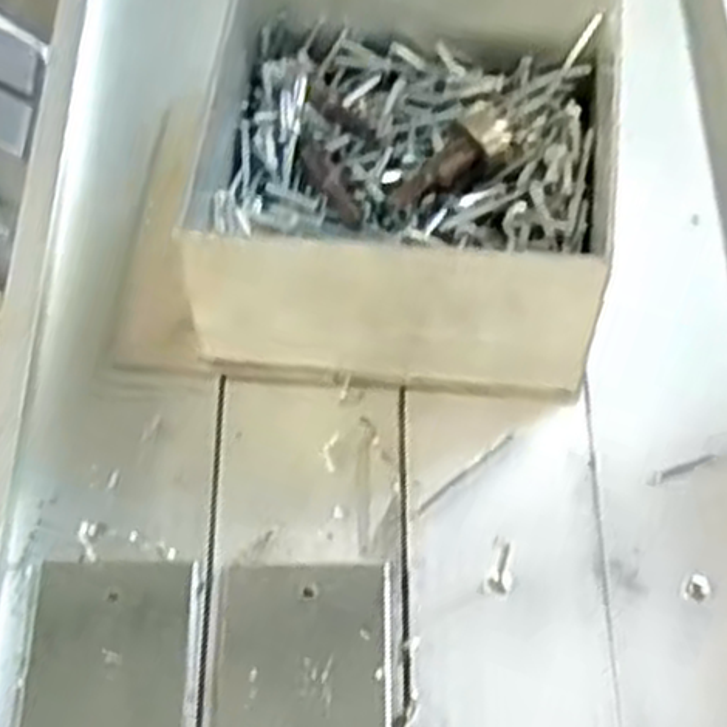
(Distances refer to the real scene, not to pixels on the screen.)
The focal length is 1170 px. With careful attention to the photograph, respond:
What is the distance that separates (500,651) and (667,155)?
238 millimetres

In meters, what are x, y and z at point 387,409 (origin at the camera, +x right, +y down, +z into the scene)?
(0.009, 0.018, 0.459)

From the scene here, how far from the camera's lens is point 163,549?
42.7 cm

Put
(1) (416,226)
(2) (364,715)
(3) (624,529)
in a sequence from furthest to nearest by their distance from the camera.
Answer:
(1) (416,226) > (3) (624,529) > (2) (364,715)

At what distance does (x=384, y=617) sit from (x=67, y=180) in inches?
9.53

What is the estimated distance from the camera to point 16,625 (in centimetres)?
41.1

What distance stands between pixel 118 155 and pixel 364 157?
0.369ft

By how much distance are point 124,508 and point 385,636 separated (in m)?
0.11

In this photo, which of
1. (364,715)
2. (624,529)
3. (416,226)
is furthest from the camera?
(416,226)

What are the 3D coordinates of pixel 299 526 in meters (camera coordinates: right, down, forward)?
(-0.024, 0.061, 0.433)

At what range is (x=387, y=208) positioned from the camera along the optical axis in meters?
0.48

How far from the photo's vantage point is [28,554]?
426 millimetres

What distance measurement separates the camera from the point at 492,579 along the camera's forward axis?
0.42 meters

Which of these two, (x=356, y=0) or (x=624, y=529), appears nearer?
(x=624, y=529)

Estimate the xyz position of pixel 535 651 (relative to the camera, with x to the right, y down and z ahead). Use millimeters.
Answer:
(60, 101, 405)

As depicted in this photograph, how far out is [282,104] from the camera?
1.644 ft

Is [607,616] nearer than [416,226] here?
Yes

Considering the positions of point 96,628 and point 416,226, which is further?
point 416,226

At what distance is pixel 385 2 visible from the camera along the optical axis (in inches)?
19.83

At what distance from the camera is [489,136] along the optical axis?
0.48 metres

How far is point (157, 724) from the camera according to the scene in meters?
0.39

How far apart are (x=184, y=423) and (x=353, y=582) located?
3.87 inches
